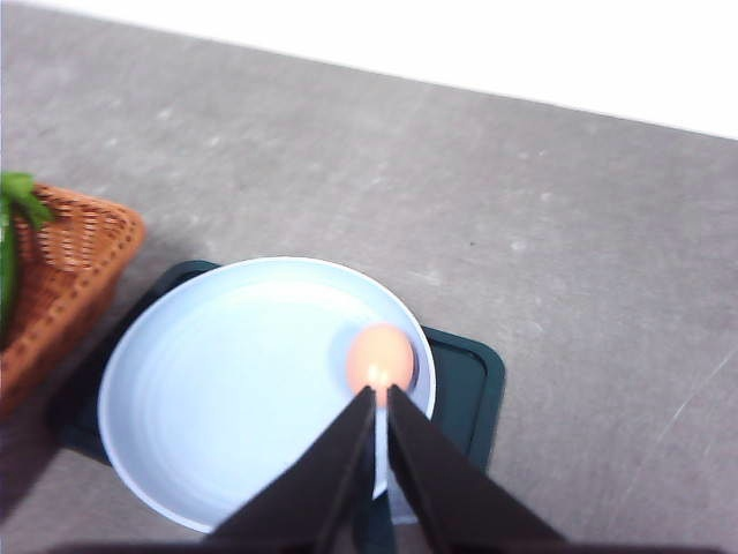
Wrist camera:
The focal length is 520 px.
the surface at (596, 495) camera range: 0.31 metres.
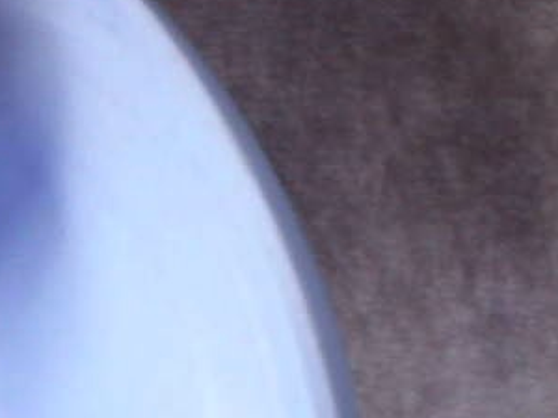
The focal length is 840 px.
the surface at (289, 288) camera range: 0.10 metres.
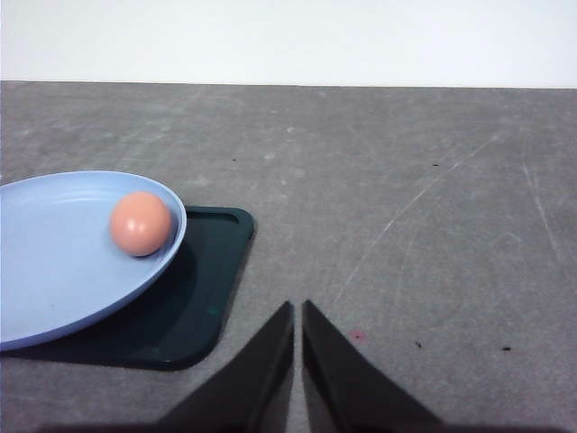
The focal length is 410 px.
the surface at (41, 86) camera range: 0.71 metres.
